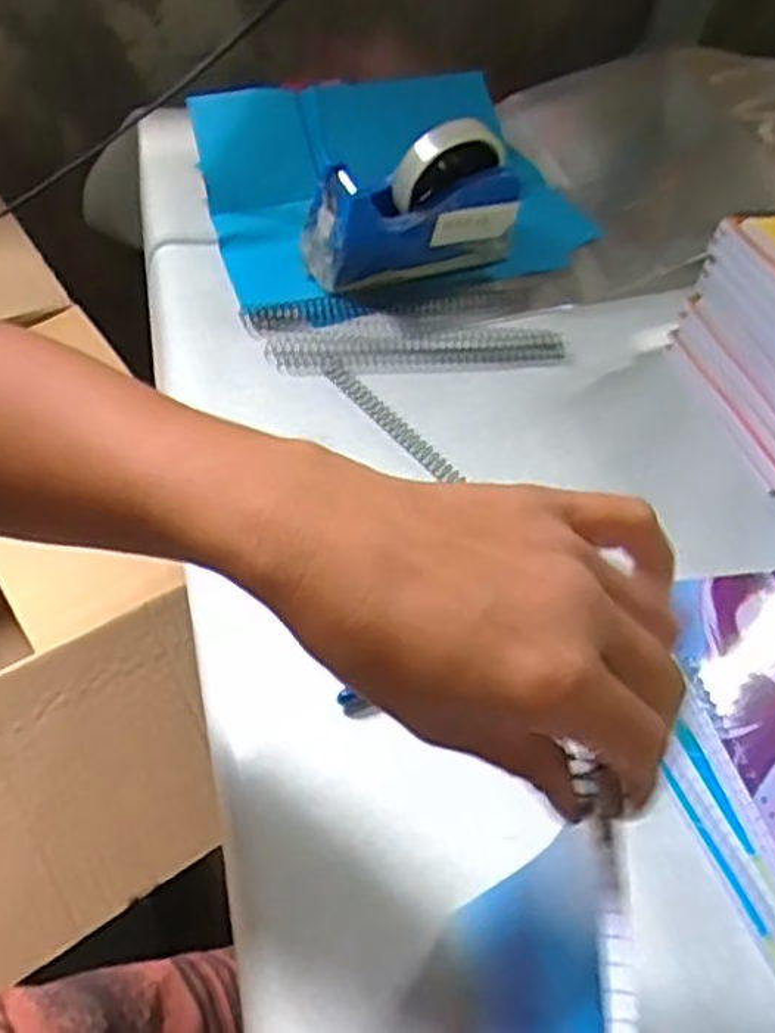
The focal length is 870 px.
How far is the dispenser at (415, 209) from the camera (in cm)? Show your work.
Opposite edges: (303, 262), (519, 179)
Actual span: about 17.3 cm
Span in pixels = sqrt((519 - 303)^2 + (262 - 179)^2) = 231 px
Distance = focal length * actual span / span in pixels = 870 * 17.3 / 231 = 65.2 cm
